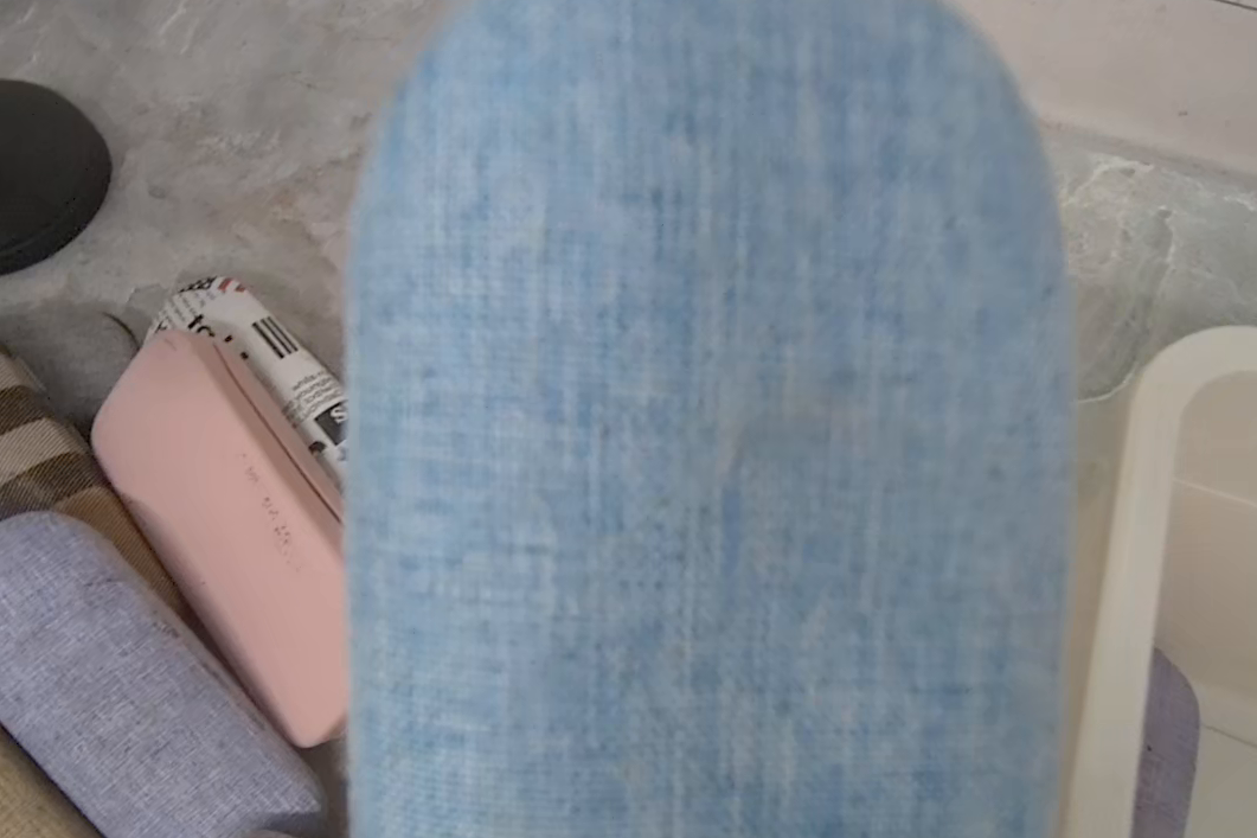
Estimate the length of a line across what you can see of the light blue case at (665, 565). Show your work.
True size ≈ 5.9 cm
Opposite edges: (348, 565), (1069, 565)
Size in pixels = 1069 - 348 = 721 px
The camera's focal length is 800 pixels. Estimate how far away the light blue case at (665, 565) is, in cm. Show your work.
Distance = focal length · true size / size in pixels = 800 · 5.9 / 721 = 6.5 cm
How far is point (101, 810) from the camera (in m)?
0.284
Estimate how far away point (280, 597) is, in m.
0.311
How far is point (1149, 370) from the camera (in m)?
0.216
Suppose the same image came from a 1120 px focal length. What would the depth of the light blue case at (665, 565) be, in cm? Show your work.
Distance = focal length · true size / size in pixels = 1120 · 5.9 / 721 = 9.2 cm
